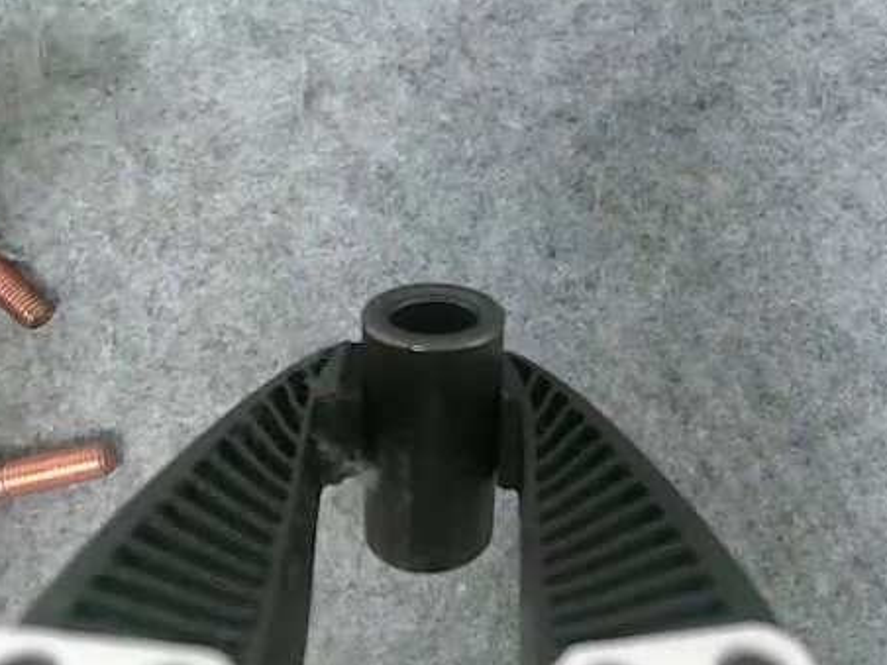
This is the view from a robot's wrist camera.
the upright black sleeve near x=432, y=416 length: 4.2 cm
